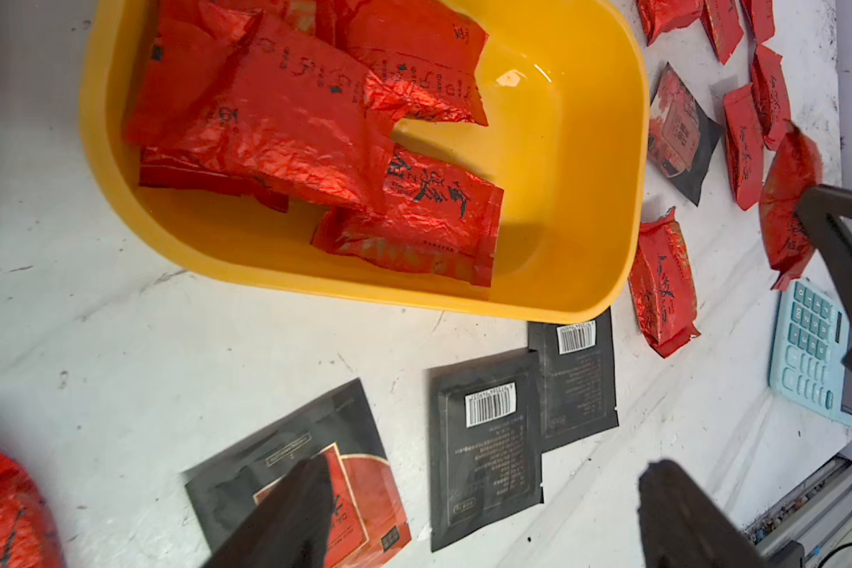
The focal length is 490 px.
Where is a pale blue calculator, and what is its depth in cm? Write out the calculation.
Location: (807, 373)
Edges: (815, 410), (828, 295)
Size in the image = √((828 − 815)² + (410 − 295)²) = 116 px
Real size ≈ 12.0 cm
Depth = focal length × real size ÷ size in the image = 490 × 12.0 ÷ 116 = 50.7 cm
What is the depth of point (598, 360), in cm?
34.0
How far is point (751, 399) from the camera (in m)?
0.48
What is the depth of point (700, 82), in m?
0.44
